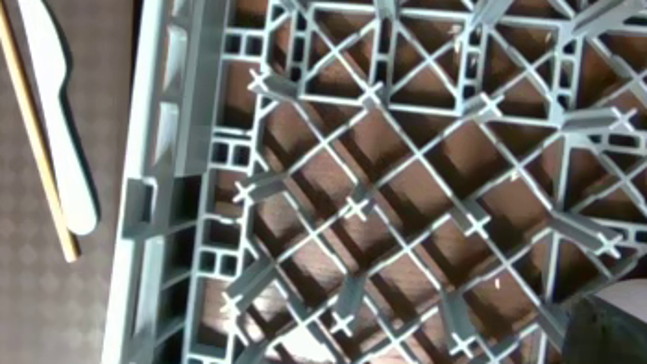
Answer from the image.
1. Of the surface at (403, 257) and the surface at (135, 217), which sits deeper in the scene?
the surface at (403, 257)
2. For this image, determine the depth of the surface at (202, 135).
approximately 34.8 centimetres
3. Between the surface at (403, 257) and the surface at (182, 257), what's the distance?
approximately 13.3 centimetres
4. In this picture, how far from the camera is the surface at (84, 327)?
approximately 39.7 centimetres
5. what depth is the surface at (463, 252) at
approximately 36.2 centimetres
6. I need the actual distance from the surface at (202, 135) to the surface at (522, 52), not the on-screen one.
approximately 18.9 centimetres
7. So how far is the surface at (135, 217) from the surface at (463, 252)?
approximately 18.7 centimetres
